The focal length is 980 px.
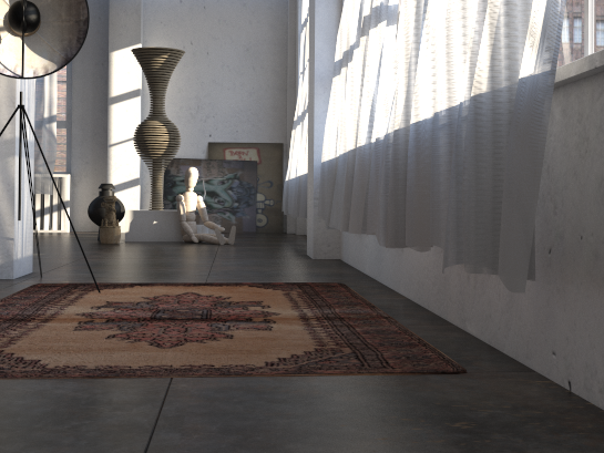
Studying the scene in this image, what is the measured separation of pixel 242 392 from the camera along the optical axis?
2591 millimetres

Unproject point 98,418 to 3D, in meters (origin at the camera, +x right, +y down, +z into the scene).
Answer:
(-0.47, 0.44, 2.29)

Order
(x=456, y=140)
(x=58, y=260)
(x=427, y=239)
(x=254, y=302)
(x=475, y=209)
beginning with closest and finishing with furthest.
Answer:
(x=475, y=209), (x=456, y=140), (x=427, y=239), (x=254, y=302), (x=58, y=260)

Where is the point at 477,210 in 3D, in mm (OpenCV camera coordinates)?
(476, -42, 2652)

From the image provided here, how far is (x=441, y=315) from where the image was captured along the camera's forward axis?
4.25 metres

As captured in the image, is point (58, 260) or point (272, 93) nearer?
point (58, 260)

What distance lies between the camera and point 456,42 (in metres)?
3.19

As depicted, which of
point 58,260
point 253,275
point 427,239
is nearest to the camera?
point 427,239

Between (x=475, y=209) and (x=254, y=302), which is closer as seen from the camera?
(x=475, y=209)

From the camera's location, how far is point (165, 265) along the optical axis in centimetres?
753

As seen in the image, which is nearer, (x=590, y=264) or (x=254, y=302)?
(x=590, y=264)

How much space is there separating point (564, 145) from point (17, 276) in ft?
14.6

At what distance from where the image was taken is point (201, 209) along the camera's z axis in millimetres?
11626

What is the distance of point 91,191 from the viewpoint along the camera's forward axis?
15.0 meters

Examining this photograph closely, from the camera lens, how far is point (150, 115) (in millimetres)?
11932

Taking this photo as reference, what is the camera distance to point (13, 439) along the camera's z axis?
209cm

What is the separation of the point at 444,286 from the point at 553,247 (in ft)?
4.77

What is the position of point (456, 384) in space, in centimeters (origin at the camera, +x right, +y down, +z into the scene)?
(42, 43, 270)

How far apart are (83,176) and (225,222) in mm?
2273

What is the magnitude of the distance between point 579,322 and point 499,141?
1.72ft

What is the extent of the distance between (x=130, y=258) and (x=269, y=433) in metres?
6.35

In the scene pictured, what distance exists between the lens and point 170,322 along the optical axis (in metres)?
3.97

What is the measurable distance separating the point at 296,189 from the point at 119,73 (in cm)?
482
